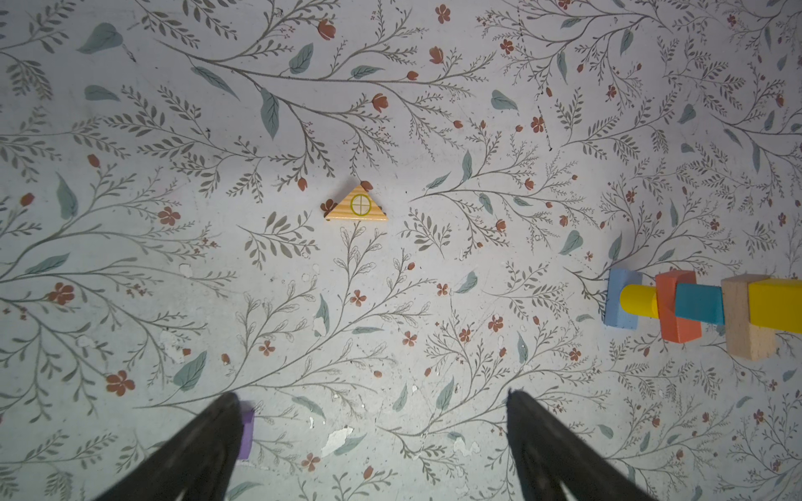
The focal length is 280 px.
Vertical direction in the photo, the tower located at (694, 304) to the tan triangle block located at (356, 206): up.
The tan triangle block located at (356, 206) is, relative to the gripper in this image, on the left.
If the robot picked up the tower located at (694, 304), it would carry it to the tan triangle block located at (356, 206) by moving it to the left in the frame.
